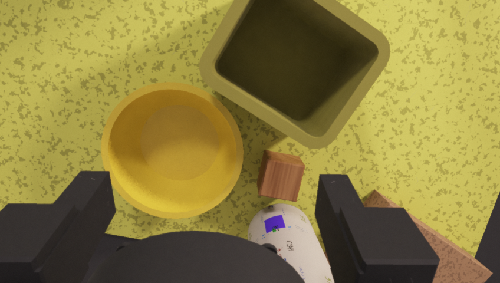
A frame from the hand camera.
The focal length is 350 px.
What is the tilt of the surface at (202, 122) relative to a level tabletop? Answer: 0°
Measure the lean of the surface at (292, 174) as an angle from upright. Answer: 90°
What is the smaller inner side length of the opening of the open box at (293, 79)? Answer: 6.3 centimetres
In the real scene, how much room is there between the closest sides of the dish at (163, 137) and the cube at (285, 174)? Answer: 1.9 centimetres
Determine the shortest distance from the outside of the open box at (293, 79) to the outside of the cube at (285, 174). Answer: 2.2 centimetres
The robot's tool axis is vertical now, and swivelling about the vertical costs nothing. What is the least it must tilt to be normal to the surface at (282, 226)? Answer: 90°
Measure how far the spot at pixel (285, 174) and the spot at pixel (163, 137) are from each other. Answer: 9.7 centimetres
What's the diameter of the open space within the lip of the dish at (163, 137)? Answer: 8.7 centimetres
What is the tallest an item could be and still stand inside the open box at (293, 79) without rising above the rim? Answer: 6.3 centimetres
